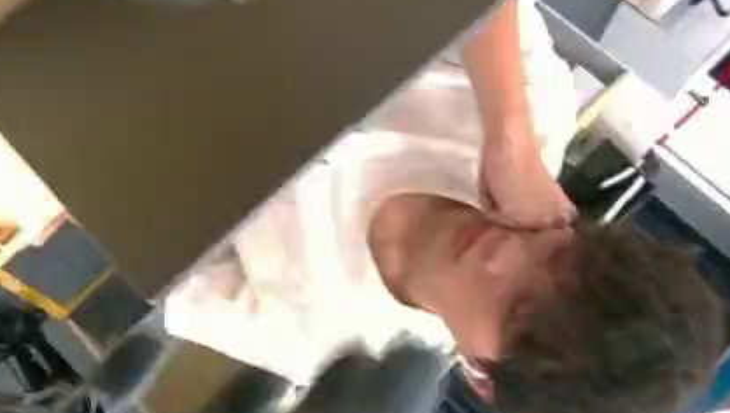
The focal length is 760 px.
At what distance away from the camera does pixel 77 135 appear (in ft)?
1.251

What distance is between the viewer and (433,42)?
38.3 cm

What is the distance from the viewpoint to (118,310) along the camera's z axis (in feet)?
5.818

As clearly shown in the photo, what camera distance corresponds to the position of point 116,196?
0.356 metres

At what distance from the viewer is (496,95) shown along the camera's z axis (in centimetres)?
75.3

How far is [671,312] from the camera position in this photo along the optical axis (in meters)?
0.660

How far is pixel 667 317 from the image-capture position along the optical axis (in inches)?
25.92

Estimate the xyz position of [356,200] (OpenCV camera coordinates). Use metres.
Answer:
(-0.013, -0.006, 0.850)

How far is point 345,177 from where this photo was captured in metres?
0.846

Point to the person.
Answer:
(492, 293)
